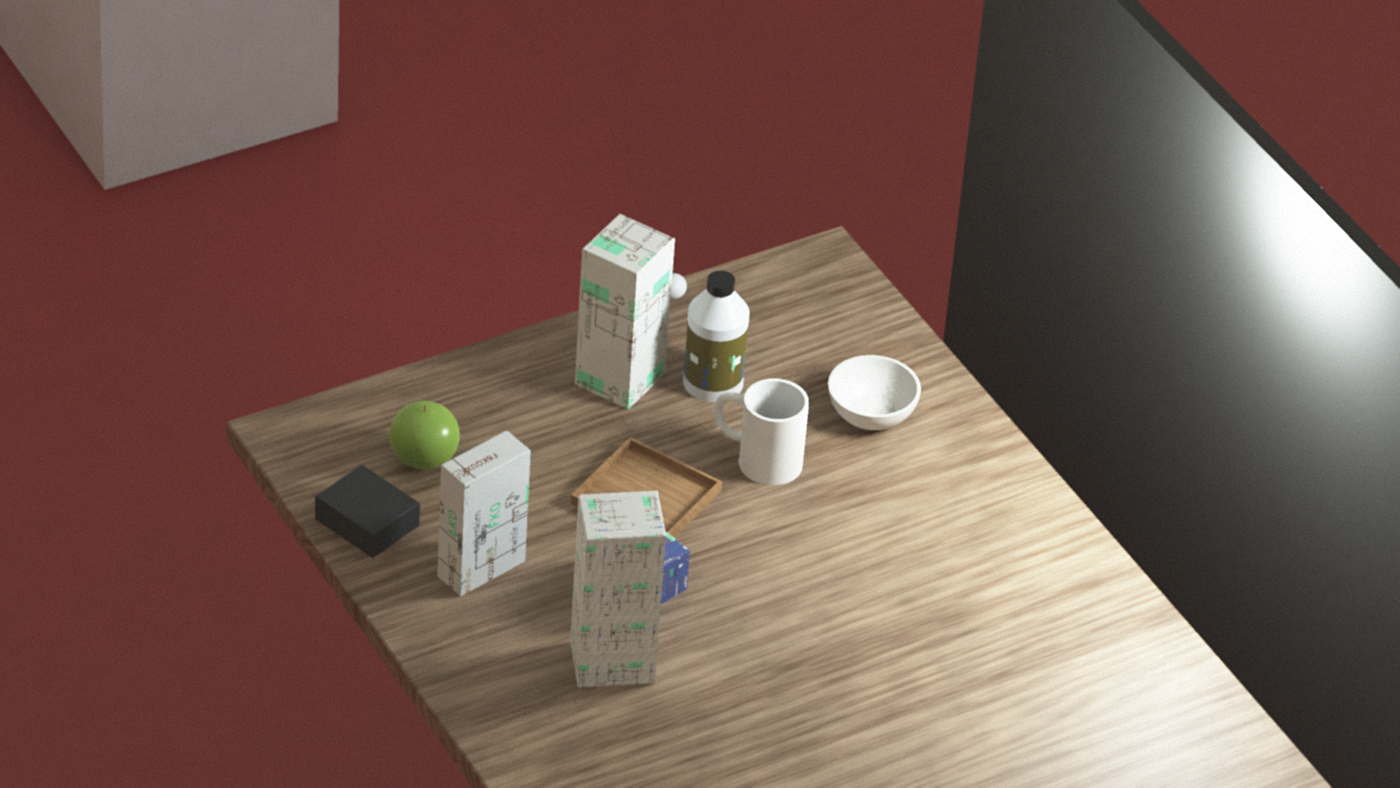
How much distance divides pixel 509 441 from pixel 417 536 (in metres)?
0.184

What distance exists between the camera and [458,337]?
6.888 metres

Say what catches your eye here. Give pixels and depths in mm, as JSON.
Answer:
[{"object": "box", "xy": [483, 513], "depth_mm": 5180}]

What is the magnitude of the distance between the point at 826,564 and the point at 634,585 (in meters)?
0.314

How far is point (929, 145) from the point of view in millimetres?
7259

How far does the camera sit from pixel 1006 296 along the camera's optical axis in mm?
5780

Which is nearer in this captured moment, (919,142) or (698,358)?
(698,358)

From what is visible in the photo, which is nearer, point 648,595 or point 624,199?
point 648,595

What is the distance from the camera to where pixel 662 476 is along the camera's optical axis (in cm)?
538.5

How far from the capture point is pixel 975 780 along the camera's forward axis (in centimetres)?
508.0

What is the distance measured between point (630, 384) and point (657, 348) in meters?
0.054

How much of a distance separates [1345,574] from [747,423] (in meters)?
0.646

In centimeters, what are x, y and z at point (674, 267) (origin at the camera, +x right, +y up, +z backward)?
(-3.5, 17.5, -702.4)

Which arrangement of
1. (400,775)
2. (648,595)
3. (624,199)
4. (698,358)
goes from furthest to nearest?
1. (624,199)
2. (400,775)
3. (698,358)
4. (648,595)

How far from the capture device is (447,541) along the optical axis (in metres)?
5.207

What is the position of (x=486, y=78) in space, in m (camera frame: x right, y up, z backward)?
(-0.308, 0.455, -7.315)

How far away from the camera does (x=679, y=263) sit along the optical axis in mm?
7031

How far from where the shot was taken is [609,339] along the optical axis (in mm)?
5419
